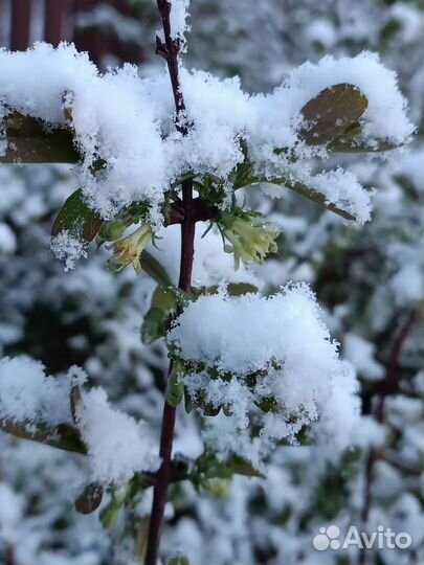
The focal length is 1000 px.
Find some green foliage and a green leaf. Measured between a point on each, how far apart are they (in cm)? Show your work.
Green foliage: at (332, 114), depth ≈ 25.7 cm
Green leaf: at (316, 198), depth ≈ 26.4 cm
Difference across the image ≈ 2.1 cm
Depth difference = 26.4 - 25.7 = 0.7 cm
Straight-line distance = sqrt(difference across the image^2 + depth difference^2) = sqrt(2.1^2 + 0.7^2) = 2.2 cm
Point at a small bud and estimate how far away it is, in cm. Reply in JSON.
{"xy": [247, 236], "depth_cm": 25.9}
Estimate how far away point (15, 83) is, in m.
0.245
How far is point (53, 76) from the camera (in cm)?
24.2
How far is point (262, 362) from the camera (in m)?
0.234
